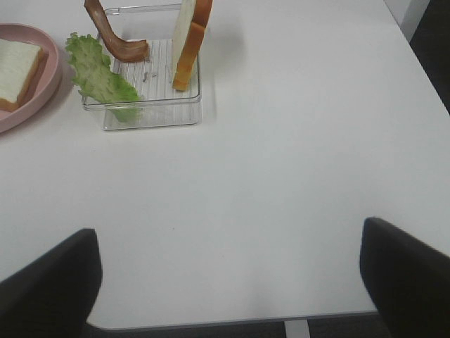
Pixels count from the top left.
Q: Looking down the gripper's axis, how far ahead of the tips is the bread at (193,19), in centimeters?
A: 30.5 centimeters from the fingertips.
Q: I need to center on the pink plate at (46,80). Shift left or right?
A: Pretty sure it's left.
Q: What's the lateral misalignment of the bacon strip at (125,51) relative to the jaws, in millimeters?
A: It comes to 129 millimeters left.
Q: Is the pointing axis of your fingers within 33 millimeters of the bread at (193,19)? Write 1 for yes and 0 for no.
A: 0
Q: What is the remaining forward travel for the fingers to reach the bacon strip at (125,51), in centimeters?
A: Approximately 41.0 centimeters.
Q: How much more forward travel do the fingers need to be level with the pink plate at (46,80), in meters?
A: Something like 0.372 meters.
